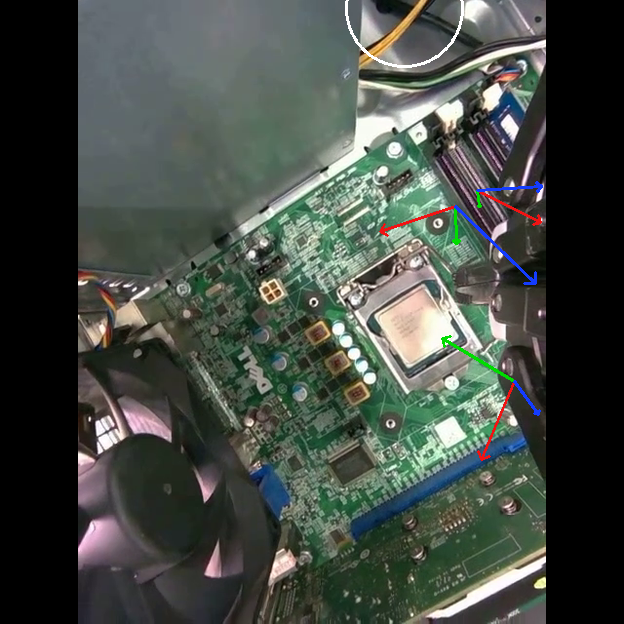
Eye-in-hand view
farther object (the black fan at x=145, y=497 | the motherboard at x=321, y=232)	the motherboard
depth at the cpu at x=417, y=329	19 centimeters
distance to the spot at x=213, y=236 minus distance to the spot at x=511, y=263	10 centimeters
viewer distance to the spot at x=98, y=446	14 centimeters
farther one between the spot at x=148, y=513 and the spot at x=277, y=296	the spot at x=277, y=296
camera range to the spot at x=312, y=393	21 centimeters
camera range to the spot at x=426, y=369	20 centimeters
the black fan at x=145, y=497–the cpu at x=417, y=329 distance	14 centimeters
